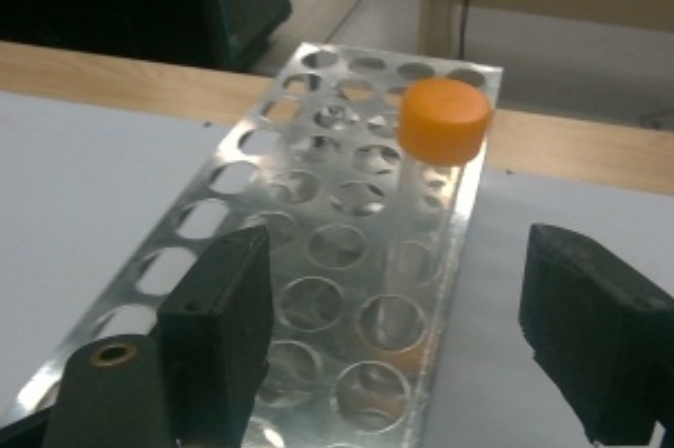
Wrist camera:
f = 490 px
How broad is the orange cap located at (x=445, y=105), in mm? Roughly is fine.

19mm

